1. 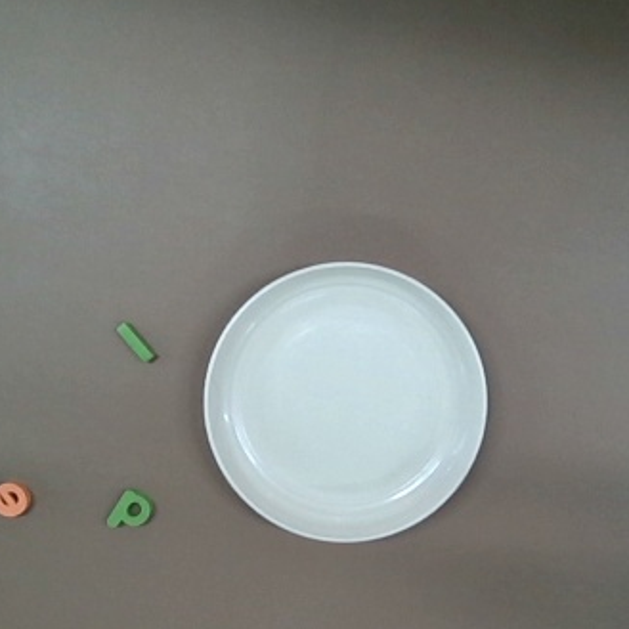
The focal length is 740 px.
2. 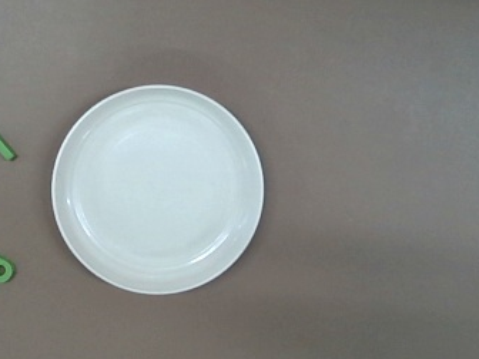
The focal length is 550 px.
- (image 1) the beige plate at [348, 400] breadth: 8 in
